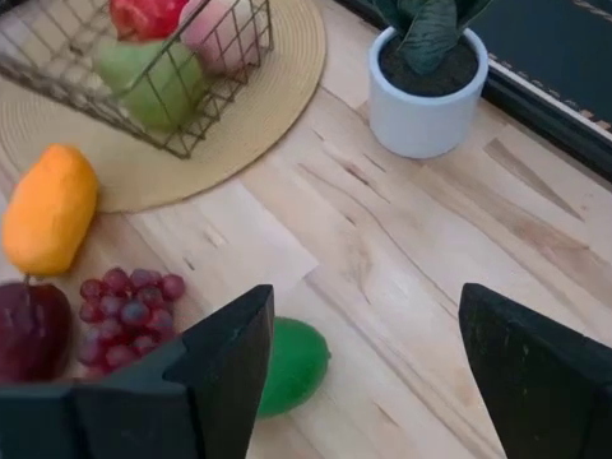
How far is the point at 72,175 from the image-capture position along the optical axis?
1.177 ft

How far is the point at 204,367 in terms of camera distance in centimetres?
6.6

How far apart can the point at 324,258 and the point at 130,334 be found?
157 millimetres

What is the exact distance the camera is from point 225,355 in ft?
0.240

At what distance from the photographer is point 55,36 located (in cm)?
51.3

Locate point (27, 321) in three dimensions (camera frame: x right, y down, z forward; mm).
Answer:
(-198, 66, 300)

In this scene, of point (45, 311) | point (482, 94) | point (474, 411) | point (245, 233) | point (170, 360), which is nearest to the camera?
point (170, 360)

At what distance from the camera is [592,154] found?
13.26 inches

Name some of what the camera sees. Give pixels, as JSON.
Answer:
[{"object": "green pear", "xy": [153, 79]}, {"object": "red apple", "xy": [147, 15]}]

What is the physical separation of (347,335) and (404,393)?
2.31 inches

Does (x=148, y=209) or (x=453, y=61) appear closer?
(x=453, y=61)

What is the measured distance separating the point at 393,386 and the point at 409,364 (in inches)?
0.82

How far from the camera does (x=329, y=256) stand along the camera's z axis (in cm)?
34.5

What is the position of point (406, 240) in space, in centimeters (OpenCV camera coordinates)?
(8.4, 0.9, 34.3)

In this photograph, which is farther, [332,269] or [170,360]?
[332,269]

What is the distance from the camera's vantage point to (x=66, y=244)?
0.352 meters

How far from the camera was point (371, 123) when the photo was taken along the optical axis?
386 mm

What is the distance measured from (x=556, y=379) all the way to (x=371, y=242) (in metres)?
0.282
